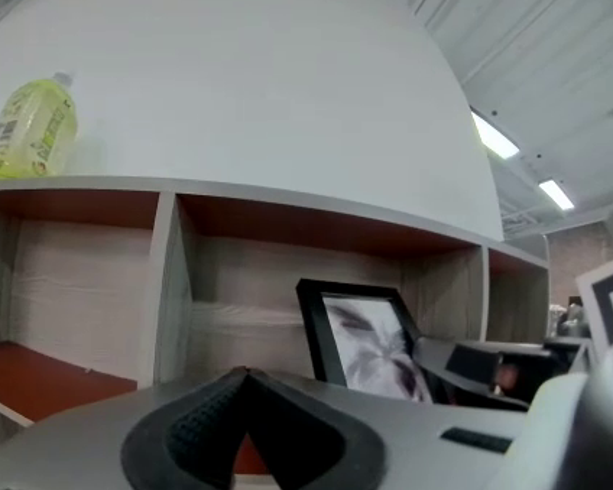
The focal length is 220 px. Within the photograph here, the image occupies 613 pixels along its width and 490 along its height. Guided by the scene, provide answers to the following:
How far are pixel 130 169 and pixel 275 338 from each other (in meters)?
0.309

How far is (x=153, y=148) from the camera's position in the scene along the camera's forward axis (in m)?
0.251

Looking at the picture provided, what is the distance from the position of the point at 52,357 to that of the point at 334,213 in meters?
0.397

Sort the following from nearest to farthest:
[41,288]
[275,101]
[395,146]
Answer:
[41,288]
[275,101]
[395,146]

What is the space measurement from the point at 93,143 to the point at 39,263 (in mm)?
204

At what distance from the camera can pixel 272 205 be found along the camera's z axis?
15.7cm

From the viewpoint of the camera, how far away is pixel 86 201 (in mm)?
128

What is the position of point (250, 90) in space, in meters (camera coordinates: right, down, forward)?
(-0.078, -0.262, 0.320)

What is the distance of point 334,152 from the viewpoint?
0.341 meters

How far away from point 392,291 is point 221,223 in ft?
0.606

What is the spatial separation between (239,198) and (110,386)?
0.852 feet

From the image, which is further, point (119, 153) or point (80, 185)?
point (119, 153)

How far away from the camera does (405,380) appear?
6.10 inches

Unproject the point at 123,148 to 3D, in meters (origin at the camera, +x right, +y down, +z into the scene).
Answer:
(-0.257, -0.153, 0.235)

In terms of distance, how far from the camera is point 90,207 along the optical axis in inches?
5.59

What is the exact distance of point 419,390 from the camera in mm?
154

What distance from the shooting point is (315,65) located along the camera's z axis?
0.379 metres

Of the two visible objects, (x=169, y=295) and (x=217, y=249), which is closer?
(x=169, y=295)

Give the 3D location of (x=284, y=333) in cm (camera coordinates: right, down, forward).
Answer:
(-2.5, 11.2, 26.6)

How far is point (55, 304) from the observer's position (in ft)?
0.530

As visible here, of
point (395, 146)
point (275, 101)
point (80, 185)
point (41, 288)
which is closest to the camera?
point (80, 185)

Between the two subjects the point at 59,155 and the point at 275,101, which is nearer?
the point at 59,155

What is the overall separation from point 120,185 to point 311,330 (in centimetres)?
17.6
